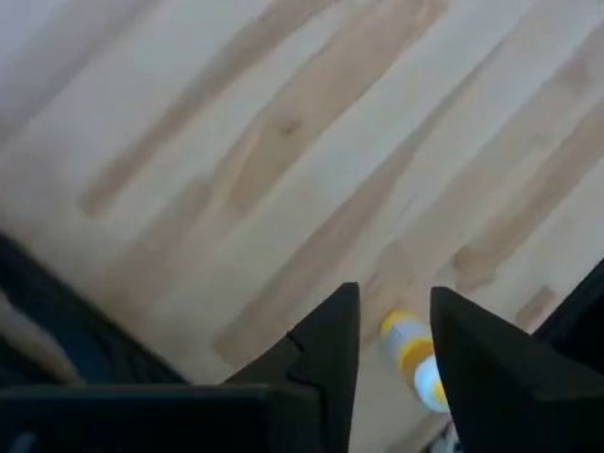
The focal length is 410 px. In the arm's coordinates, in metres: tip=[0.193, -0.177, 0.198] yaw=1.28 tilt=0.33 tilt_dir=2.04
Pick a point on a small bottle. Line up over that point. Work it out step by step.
Small bottle: pixel (407, 337)
Spot straight below the gripper: (310, 225)
Offset right in the image ~ 0.054 m
Offset up in the image ~ -0.069 m
Image right, in the arm's axes = (cos(yaw), sin(yaw)) = (cos(1.28), sin(1.28)) = (0.287, 0.958)
Image up, in the arm's axes = (-sin(yaw), cos(yaw)) = (-0.958, 0.287)
Move = offset right * image right + offset up * image up = 0.054 * (0.287, 0.958) + (-0.069) * (-0.958, 0.287) = (0.082, 0.032) m
Target = tip + move = (0.193, -0.177) + (0.082, 0.032) = (0.275, -0.145) m
Length of the move = sqrt(0.082**2 + 0.032**2) = 0.088 m
Lined up to begin with (within 0.02 m)? 0.088 >= 0.02, so no
